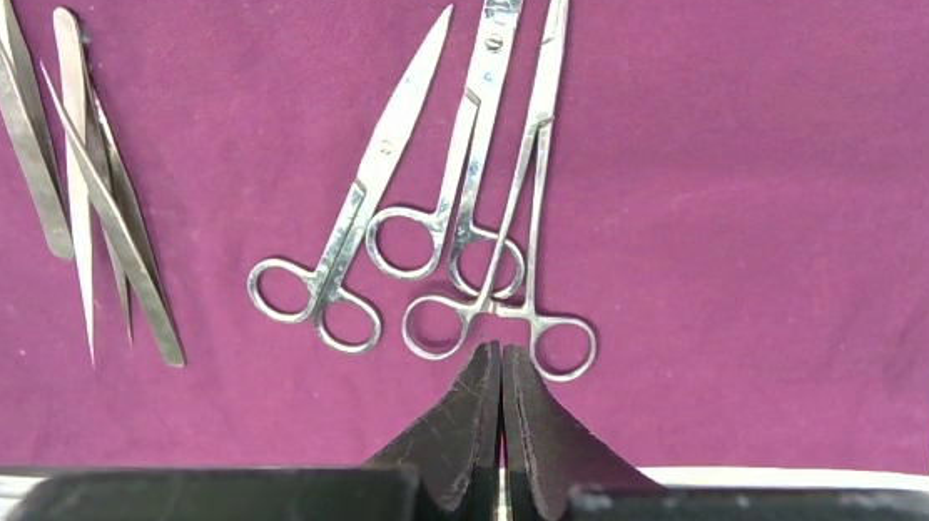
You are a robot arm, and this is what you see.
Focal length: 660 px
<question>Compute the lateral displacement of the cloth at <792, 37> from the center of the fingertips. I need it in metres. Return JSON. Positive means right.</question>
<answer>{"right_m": 0.077}</answer>
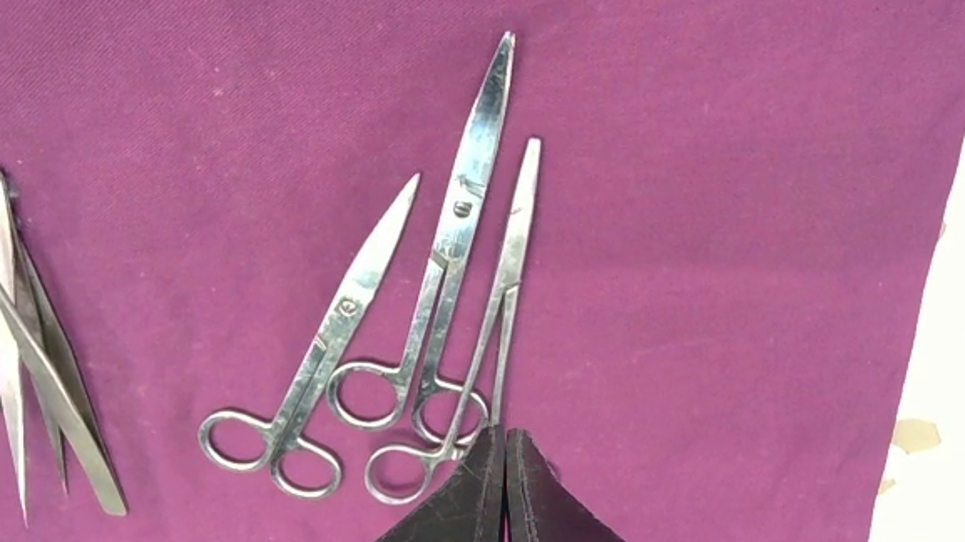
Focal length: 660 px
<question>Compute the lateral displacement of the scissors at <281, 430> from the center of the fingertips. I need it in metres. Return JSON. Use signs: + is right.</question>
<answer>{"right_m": -0.081}</answer>
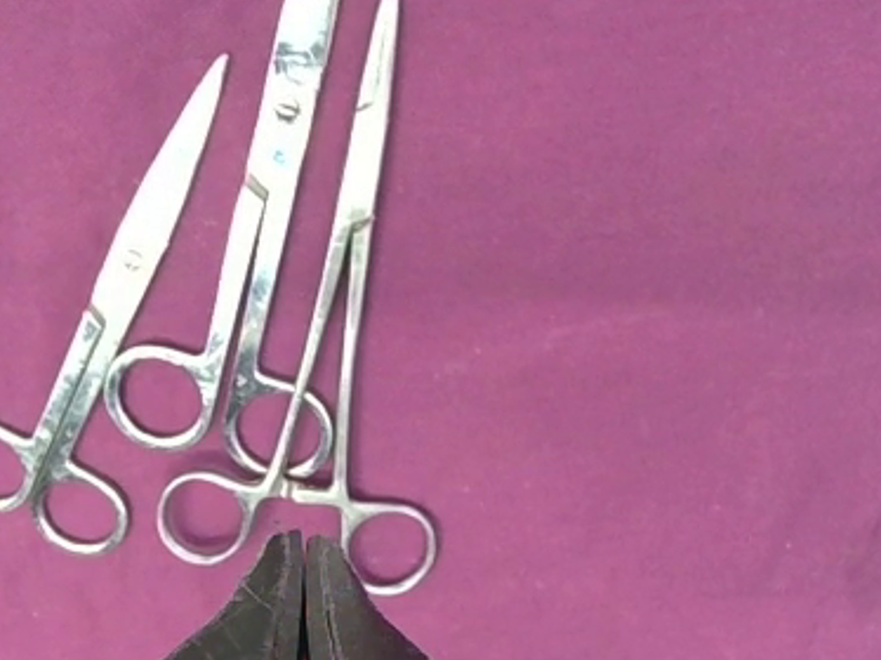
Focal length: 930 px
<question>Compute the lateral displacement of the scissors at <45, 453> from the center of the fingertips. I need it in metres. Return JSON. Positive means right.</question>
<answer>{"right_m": -0.067}</answer>
